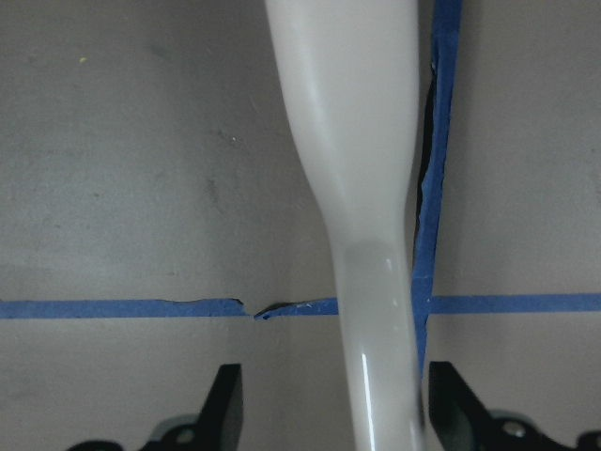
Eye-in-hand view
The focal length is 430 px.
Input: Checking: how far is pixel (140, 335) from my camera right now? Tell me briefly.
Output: That's 8.4 in.
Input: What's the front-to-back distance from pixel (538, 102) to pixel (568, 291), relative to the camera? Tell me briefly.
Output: Roughly 1.3 in farther from the camera.
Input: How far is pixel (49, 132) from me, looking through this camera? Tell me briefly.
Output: About 6.9 in from the camera.
